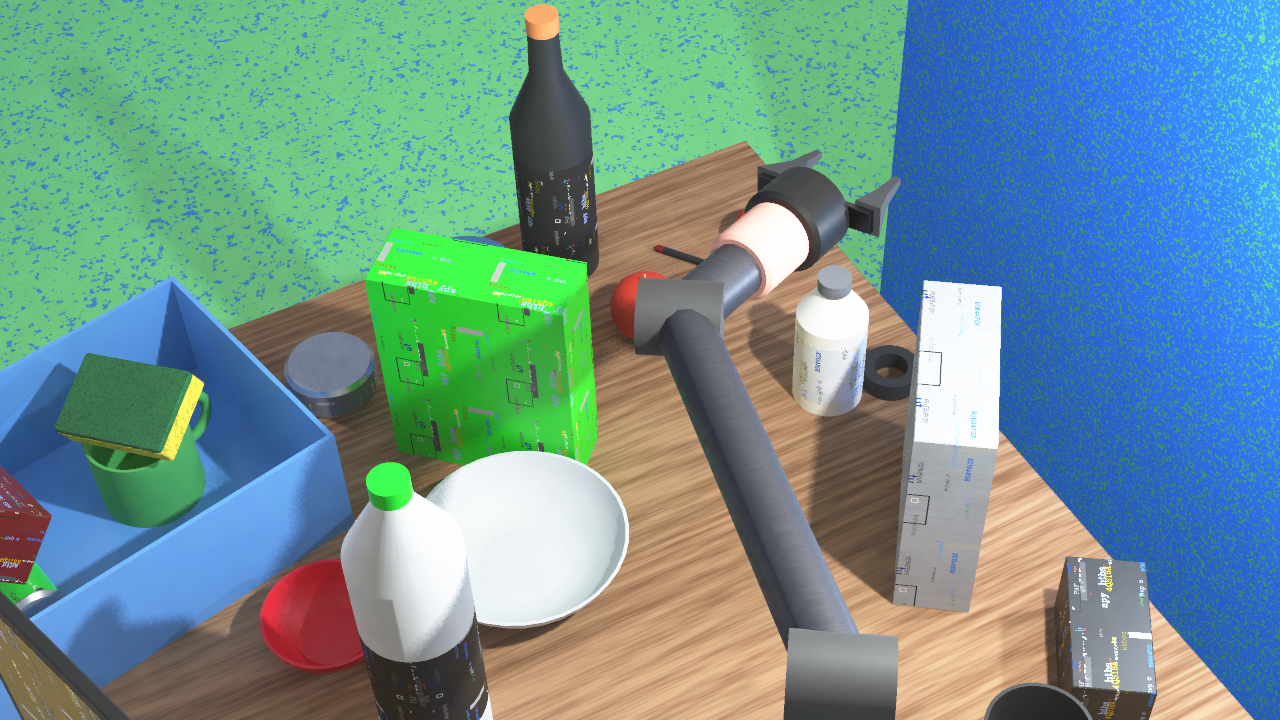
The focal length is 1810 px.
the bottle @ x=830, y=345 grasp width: 6 centimetres
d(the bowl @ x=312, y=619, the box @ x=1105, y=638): 65 centimetres
